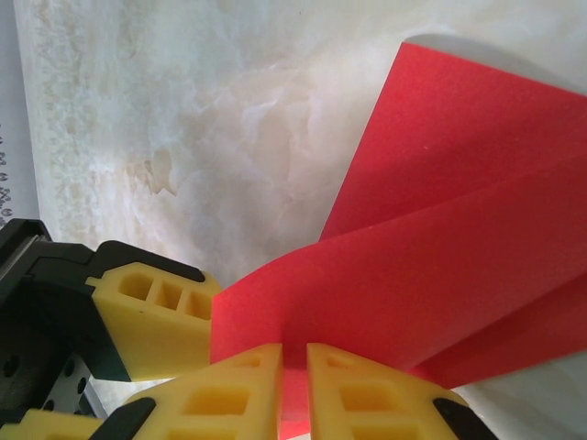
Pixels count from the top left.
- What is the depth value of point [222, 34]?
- The depth is 14.8 cm.
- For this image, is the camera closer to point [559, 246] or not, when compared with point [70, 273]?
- Yes.
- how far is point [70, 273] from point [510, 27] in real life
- They're about 13.4 cm apart.
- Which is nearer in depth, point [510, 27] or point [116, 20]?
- The closer one is point [510, 27].
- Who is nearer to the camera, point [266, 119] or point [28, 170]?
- Point [266, 119] sits closer.
